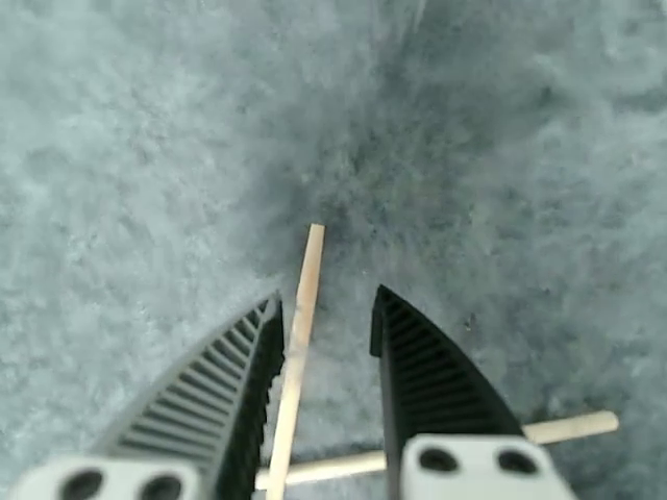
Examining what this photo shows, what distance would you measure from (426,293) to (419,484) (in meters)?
0.080

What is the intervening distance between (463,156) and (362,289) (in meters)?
0.049

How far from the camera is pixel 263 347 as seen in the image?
0.350ft

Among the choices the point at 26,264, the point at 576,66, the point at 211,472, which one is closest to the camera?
the point at 211,472

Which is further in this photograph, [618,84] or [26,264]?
[26,264]

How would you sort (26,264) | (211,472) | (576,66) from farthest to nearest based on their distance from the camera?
(26,264)
(576,66)
(211,472)

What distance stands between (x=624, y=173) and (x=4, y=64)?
18.3 cm

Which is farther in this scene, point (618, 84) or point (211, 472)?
point (618, 84)

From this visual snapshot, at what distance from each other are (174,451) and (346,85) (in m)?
0.102

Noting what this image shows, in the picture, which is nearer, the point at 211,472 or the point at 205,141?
the point at 211,472

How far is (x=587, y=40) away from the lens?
0.128 meters

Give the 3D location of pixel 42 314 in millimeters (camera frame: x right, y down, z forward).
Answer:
(-95, 20, 154)

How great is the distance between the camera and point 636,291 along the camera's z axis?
13.9cm

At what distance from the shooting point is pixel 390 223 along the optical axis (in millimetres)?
140

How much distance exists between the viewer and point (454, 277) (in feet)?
0.466

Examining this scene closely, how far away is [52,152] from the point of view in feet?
0.471

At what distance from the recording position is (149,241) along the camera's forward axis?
147 mm

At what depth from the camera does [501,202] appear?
0.137m

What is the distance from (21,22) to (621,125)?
175 millimetres

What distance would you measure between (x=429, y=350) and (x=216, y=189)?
0.262 ft

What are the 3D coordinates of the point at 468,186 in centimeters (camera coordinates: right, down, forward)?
(4.0, -1.9, 13.7)

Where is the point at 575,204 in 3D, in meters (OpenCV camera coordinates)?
(0.070, -0.013, 0.136)

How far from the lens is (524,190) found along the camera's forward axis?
5.36 inches
